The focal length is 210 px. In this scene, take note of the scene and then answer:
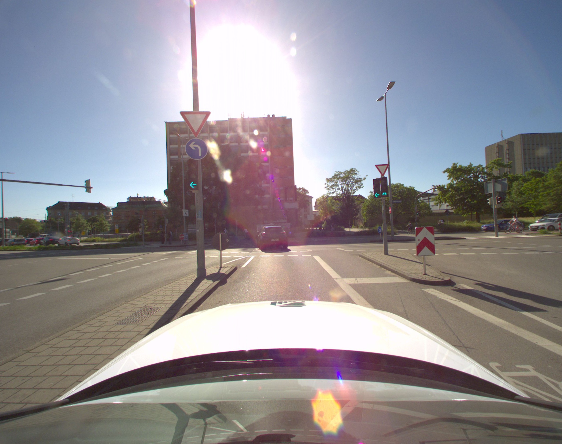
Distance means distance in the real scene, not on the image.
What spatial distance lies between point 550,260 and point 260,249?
12.5 meters

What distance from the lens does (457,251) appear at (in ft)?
30.9

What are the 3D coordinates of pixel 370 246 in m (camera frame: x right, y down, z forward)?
(5.15, 1.55, 12.64)

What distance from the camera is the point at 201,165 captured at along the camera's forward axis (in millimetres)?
5901

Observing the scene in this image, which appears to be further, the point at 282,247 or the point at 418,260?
the point at 282,247

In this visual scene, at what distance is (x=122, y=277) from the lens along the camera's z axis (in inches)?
273

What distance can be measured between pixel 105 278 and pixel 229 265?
4.09m

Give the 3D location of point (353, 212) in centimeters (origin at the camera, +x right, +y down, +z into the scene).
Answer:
(989, -123, 3040)

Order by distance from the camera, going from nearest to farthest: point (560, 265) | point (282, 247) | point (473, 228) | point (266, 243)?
point (560, 265), point (266, 243), point (282, 247), point (473, 228)

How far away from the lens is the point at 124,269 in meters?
8.46

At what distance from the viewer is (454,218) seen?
1889 inches

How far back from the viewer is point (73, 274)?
806 cm

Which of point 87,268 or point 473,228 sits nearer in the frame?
point 87,268

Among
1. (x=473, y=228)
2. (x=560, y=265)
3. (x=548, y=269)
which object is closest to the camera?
(x=548, y=269)

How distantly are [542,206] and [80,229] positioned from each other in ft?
336

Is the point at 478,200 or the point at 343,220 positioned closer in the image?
the point at 478,200

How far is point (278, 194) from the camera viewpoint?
235 ft

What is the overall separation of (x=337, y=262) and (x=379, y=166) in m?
4.31

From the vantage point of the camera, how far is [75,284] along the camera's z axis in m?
6.23

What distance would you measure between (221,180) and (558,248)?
43.2m

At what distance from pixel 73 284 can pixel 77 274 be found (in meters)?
2.32

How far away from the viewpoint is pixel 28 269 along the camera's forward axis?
10165mm

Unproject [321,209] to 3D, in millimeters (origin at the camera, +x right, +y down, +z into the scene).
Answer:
(12549, -3659, 72448)
